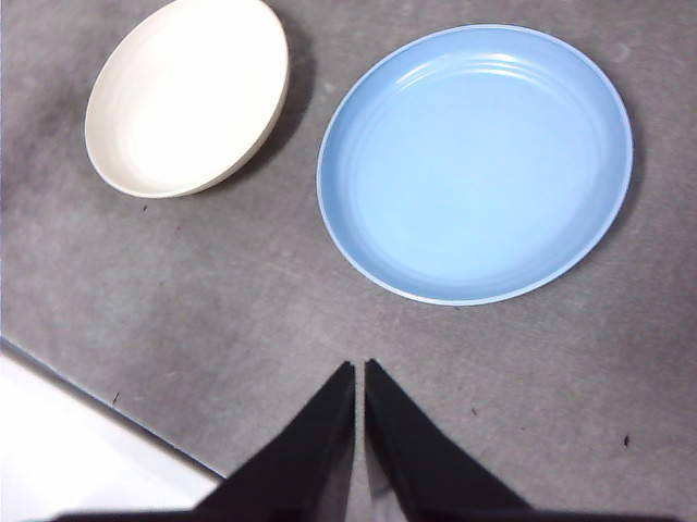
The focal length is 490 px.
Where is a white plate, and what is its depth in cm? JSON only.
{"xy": [187, 95], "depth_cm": 44.4}
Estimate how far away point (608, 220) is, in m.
0.285
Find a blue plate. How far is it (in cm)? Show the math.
Position in the image: (476, 163)
Endpoints: (318, 199), (631, 130)
Apparent size = √((631 - 318)² + (199 - 130)²) = 321 px
Real size ≈ 20.1 cm
Depth = focal length · real size / apparent size = 490 · 20.1 / 321 = 30.7 cm
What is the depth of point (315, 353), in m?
0.339
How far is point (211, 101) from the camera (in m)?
0.430
